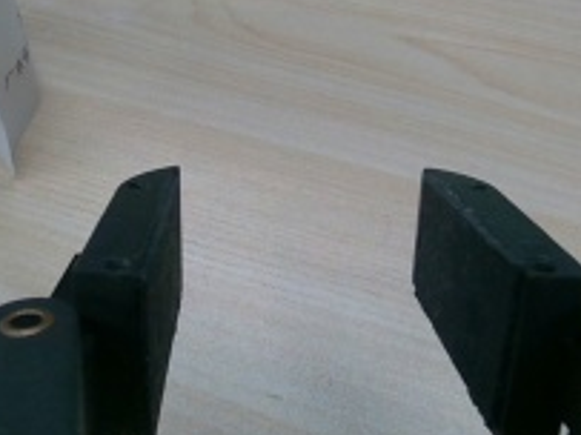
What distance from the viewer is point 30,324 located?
6.7 cm

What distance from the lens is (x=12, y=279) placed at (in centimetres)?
15.7

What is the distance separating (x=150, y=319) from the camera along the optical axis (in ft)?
0.237

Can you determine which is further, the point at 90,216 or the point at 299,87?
the point at 299,87

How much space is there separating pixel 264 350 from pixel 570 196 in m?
0.103

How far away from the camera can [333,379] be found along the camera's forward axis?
0.146 metres

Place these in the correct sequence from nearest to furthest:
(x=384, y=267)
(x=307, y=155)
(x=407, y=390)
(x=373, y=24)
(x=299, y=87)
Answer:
1. (x=407, y=390)
2. (x=384, y=267)
3. (x=307, y=155)
4. (x=299, y=87)
5. (x=373, y=24)

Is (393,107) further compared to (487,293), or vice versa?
(393,107)

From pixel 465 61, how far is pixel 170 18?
11.1 centimetres

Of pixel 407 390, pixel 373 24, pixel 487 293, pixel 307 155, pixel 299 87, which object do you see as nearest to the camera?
pixel 487 293

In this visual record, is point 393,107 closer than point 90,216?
No

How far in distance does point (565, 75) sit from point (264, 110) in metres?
0.108

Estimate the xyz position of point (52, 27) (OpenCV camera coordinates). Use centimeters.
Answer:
(-9.0, -7.2, 22.5)

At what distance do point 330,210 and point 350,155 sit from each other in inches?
0.90

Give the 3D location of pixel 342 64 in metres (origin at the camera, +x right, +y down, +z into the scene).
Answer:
(0.018, -0.054, 0.220)

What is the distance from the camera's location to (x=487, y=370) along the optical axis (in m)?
0.080

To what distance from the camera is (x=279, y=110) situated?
0.203 m

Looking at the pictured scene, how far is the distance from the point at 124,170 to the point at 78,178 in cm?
1.4

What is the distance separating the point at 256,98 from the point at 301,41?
0.121 ft

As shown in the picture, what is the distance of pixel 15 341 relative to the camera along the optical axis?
62 mm

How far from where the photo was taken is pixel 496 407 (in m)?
0.079

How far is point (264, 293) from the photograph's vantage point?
0.160 metres

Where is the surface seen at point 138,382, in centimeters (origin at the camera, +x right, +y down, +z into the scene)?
(-1.8, 1.9, 7.2)
